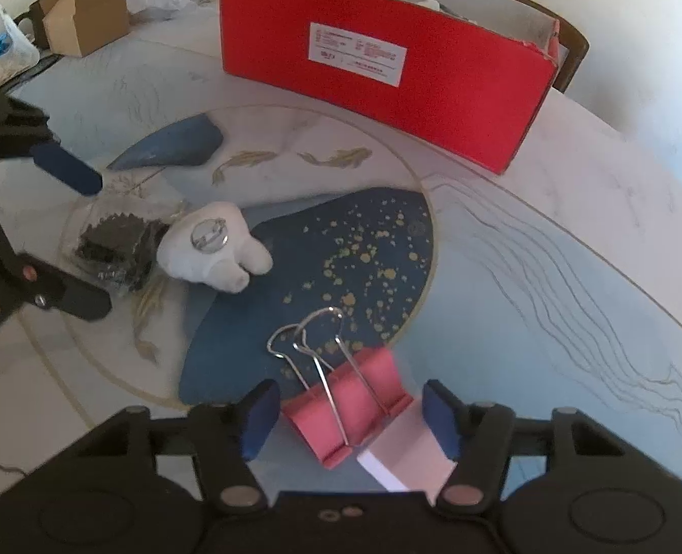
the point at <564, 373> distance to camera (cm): 18.7
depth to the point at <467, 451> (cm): 6.8
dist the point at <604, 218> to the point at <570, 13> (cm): 90.9
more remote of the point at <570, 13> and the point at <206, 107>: point at <570, 13>
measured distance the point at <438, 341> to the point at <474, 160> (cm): 16.4
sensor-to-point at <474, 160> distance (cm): 27.9
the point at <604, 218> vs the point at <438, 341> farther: point at <604, 218>
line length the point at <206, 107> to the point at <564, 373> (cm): 33.7
